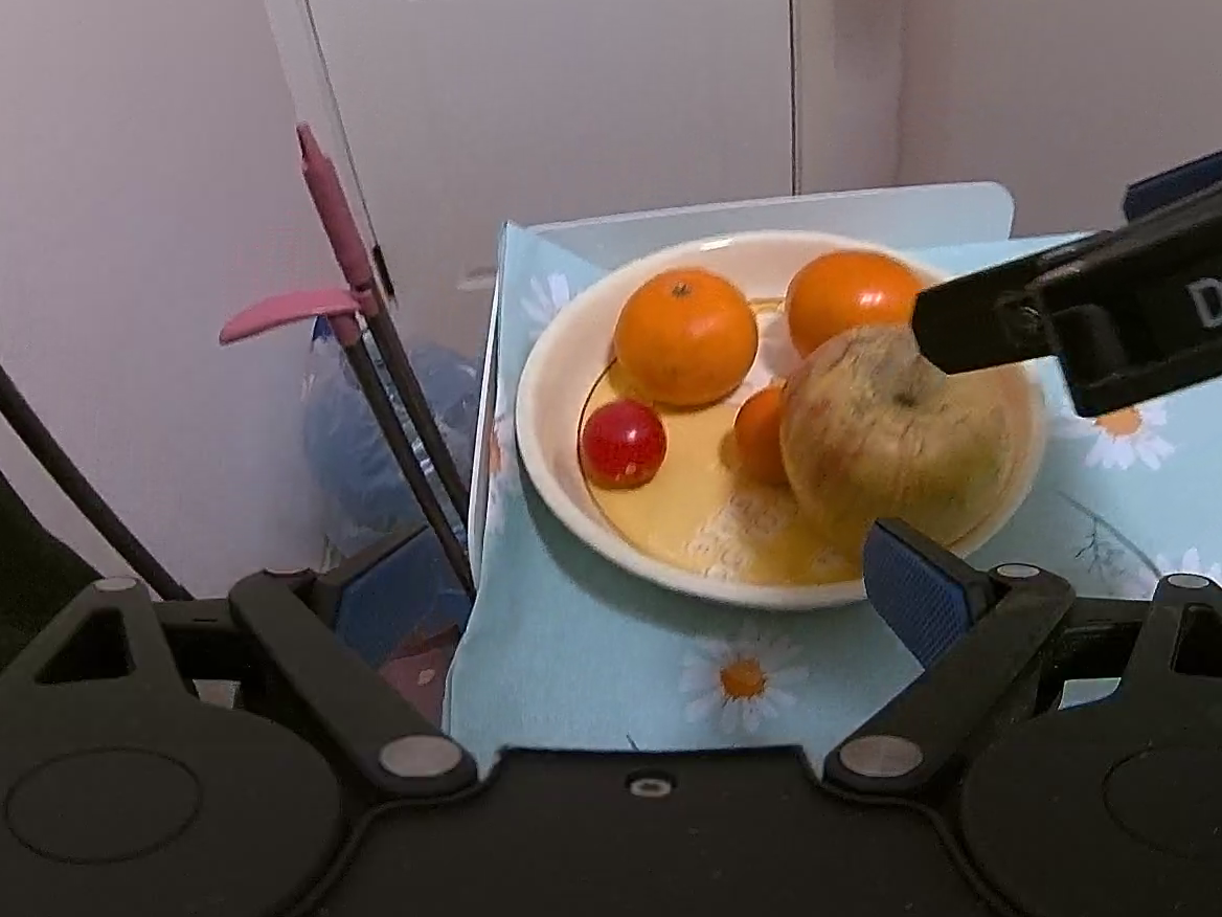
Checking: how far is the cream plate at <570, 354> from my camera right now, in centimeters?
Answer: 32.4 cm.
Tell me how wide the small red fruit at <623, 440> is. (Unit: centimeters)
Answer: 3.1 cm.
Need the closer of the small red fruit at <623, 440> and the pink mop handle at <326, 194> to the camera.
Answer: The small red fruit.
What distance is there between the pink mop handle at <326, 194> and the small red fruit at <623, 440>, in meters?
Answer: 0.286 m.
